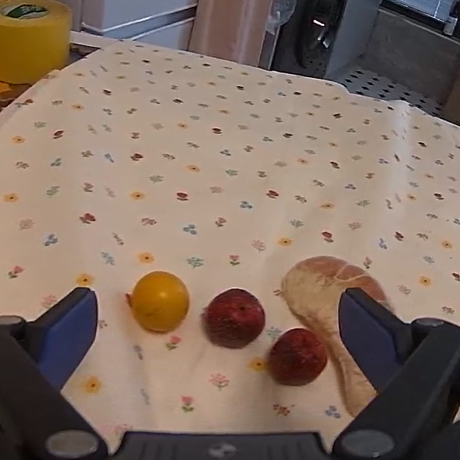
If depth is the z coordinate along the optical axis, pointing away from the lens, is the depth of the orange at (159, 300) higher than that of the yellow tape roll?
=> no
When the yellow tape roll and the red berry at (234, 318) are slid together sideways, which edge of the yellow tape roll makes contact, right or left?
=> right
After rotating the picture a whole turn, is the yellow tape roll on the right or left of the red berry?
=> left
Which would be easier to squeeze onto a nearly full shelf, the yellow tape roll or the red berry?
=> the red berry
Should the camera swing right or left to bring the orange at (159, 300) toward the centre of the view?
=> left
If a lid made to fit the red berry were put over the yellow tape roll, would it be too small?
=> yes
